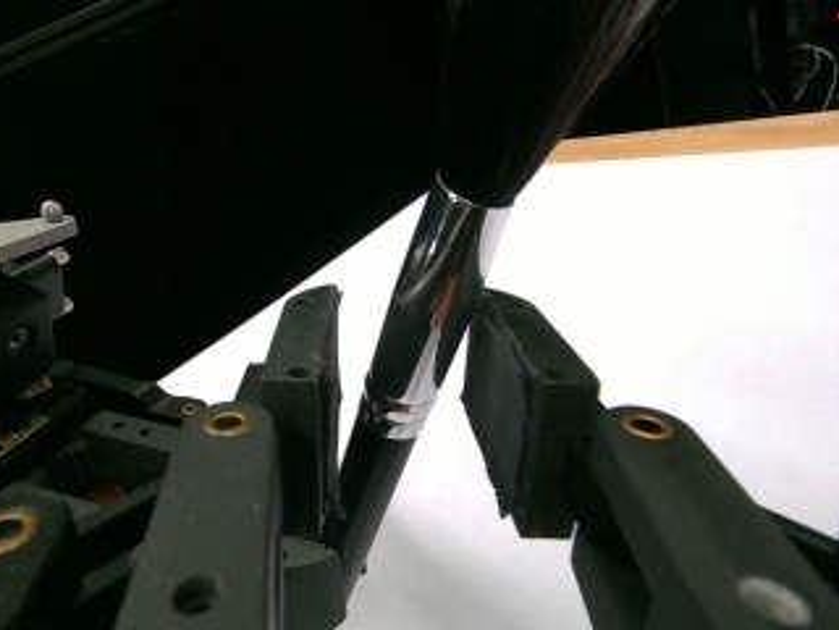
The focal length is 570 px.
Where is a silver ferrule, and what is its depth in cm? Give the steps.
Pixel: (439, 284)
Opposite edges: (390, 299), (465, 325)
Apparent size = √((465 − 390)² + (325 − 299)²) = 79 px
True size ≈ 1.2 cm
Depth = focal length × true size / apparent size = 570 × 1.2 / 79 = 8.7 cm
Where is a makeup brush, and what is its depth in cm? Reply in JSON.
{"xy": [536, 51], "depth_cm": 6.1}
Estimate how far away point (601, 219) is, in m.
0.39
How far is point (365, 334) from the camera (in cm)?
40.4
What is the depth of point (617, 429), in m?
0.07
